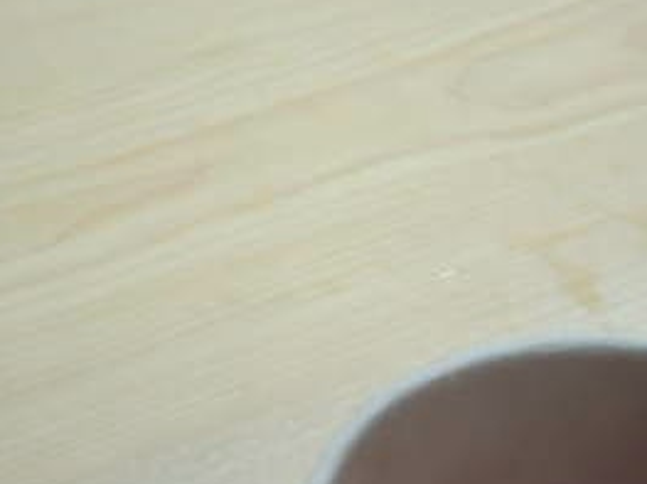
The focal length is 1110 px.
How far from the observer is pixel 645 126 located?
1.107 ft

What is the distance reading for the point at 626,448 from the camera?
0.15 meters

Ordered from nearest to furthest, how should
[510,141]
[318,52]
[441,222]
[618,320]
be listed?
[618,320]
[441,222]
[510,141]
[318,52]

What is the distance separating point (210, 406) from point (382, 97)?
0.435ft

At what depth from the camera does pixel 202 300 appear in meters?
0.28

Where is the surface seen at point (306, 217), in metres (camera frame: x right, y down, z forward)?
(-0.005, -0.007, 0.308)

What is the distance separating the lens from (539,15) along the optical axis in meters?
0.39

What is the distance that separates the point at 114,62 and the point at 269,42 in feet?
0.17

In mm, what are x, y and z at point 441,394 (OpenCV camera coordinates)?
(15, 20, 142)

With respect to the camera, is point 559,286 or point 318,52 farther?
point 318,52

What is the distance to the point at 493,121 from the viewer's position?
0.34 m

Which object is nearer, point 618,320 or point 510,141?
point 618,320

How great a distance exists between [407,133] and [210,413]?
11.9 centimetres

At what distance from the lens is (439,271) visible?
29.2 cm

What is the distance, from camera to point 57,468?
246mm

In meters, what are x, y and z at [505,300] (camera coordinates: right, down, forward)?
(0.046, 0.015, 0.283)

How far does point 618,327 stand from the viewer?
27.6 cm

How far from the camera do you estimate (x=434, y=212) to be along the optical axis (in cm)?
30.9

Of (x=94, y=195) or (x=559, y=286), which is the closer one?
(x=559, y=286)

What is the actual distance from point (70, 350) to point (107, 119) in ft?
0.31

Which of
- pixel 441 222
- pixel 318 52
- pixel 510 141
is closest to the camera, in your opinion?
pixel 441 222

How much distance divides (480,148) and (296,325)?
0.09 m
